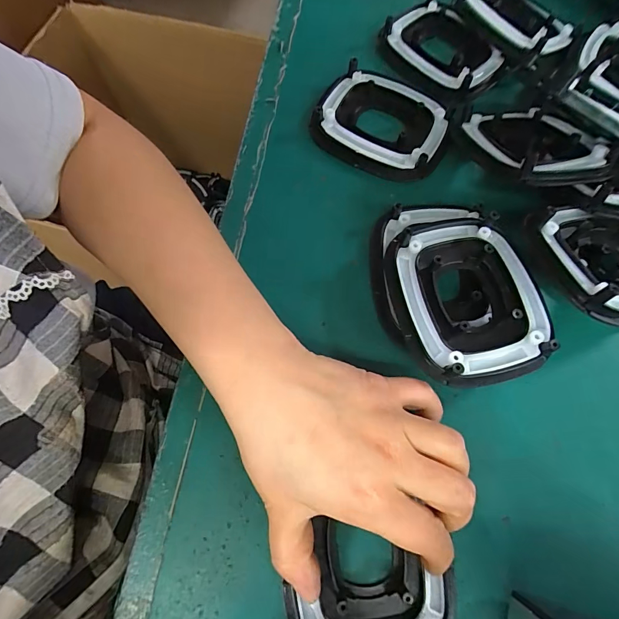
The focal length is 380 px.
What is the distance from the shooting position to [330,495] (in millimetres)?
173

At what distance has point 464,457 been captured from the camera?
0.192 meters

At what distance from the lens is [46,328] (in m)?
0.219

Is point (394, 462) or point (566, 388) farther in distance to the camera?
point (566, 388)

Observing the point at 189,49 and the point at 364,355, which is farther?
the point at 189,49

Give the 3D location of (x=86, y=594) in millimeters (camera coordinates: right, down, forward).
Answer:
(-169, 215, 288)

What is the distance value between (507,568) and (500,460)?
0.057 metres

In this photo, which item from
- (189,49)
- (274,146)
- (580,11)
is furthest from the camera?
(189,49)

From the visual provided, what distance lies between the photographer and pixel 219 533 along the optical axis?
21.9 cm

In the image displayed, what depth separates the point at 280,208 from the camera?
0.961 ft

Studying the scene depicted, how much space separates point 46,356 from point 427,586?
0.249m

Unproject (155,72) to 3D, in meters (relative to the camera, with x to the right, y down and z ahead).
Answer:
(-0.367, -0.566, 0.902)

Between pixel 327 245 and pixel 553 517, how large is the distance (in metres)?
0.223

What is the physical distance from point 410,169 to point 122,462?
33.9 centimetres

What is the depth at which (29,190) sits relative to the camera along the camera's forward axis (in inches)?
8.65

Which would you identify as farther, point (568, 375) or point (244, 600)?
point (568, 375)

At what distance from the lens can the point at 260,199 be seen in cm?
29.4

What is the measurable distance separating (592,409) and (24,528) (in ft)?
1.234

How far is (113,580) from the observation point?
296mm

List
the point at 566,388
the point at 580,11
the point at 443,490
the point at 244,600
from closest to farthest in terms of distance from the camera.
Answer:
the point at 443,490
the point at 244,600
the point at 566,388
the point at 580,11

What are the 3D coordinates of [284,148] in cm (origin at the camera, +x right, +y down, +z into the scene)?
(-2.1, -13.2, 30.9)

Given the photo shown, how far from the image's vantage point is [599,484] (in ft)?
0.759

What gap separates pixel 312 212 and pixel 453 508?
8.39 inches
